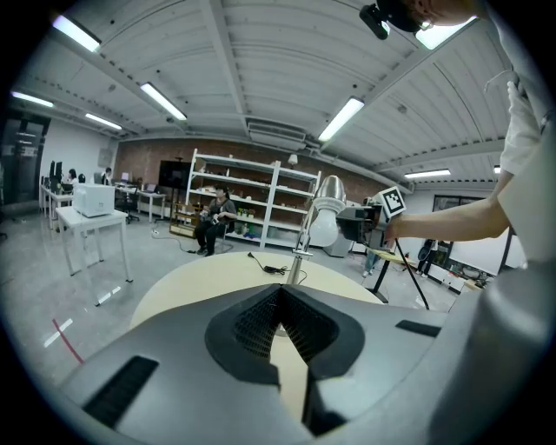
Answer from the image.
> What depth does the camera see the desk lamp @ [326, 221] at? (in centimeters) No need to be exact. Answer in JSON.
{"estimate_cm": 21}
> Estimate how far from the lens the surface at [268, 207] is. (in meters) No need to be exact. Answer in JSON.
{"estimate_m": 2.85}
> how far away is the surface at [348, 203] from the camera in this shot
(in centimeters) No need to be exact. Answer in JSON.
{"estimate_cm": 305}
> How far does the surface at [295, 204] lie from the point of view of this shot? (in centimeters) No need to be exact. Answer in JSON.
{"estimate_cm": 346}
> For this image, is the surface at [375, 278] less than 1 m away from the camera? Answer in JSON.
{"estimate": false}
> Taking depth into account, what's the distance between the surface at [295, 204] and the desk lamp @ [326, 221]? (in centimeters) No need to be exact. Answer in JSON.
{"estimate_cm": 329}
